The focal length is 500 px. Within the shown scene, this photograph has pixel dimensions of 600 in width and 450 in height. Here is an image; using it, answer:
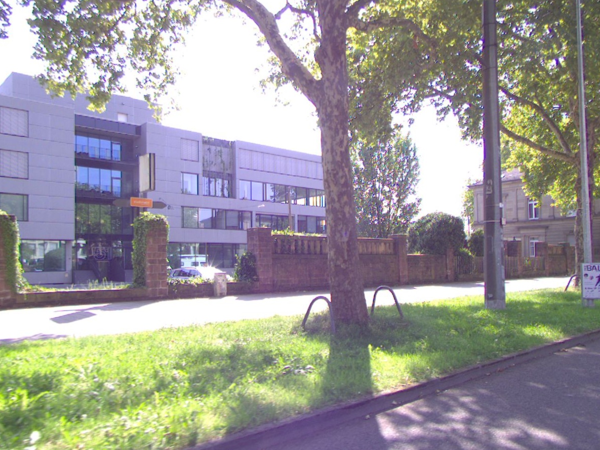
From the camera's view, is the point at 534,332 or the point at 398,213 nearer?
the point at 534,332

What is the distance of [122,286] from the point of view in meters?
15.6

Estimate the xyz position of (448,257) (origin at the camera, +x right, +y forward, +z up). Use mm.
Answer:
(8430, 29248, -1830)

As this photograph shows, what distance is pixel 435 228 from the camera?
2882cm

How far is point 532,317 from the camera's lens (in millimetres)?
10252

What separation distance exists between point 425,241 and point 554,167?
9843mm

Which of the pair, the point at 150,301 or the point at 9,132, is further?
the point at 9,132

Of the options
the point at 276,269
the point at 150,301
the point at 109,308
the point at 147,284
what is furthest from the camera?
the point at 276,269

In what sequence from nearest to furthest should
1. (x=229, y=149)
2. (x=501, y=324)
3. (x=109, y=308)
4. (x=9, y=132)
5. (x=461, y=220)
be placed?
(x=501, y=324), (x=109, y=308), (x=461, y=220), (x=9, y=132), (x=229, y=149)

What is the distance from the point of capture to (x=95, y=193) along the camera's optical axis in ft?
167

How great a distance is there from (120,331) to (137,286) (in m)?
7.04

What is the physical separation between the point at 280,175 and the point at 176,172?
15.7 m

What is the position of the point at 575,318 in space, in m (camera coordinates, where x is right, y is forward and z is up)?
(5.45, 10.30, -1.80)

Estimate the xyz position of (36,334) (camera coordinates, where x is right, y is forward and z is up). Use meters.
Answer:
(-4.82, 8.81, -1.92)

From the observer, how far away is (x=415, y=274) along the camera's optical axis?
88.6ft

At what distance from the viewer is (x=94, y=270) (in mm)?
49834

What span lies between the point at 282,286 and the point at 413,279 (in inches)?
363

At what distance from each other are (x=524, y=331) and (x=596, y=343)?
3.42ft

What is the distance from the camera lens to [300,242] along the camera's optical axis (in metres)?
21.3

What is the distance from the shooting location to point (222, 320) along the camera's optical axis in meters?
10.1

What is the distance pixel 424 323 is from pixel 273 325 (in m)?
2.88

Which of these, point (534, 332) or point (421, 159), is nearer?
point (534, 332)

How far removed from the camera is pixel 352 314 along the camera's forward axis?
9.24 meters
